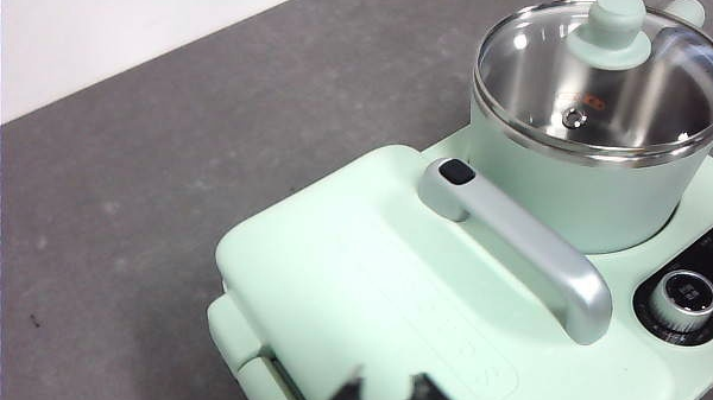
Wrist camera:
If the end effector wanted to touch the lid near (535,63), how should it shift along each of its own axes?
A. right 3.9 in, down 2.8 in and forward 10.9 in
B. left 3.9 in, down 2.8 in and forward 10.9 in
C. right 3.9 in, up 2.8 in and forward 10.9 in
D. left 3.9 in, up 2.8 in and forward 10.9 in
C
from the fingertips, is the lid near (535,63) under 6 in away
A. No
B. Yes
A
